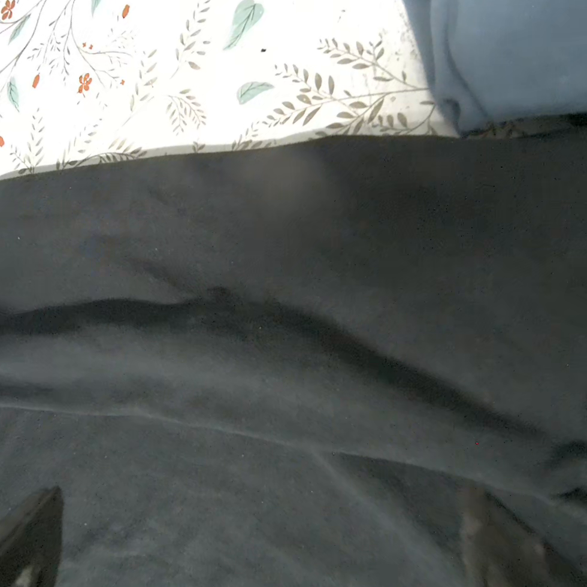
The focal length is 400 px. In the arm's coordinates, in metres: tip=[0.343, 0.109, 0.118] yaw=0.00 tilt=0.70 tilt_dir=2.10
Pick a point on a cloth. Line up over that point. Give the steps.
Cloth: at (248, 344)
Where the gripper would land: (334, 433)
Offset right in the picture ≈ -0.041 m
Offset up in the picture ≈ 0.034 m
Picture right, in the arm's axes = (cos(yaw), sin(yaw)) = (cos(0.00), sin(0.00)) = (1.000, 0.000)
Picture up, in the arm's axes = (-sin(yaw), cos(yaw)) = (0.000, 1.000)
Move = offset right × picture right + offset up × picture up = -0.041 × (1.000, 0.000) + 0.034 × (0.000, 1.000) = (-0.041, 0.034) m
New position = tip + move = (0.343, 0.109) + (-0.041, 0.034) = (0.302, 0.143) m
Length of the move = √((-0.041)² + 0.034²) = 0.053 m
Lined up to begin with (within 0.02 m)? 0.053 ≥ 0.02, so no
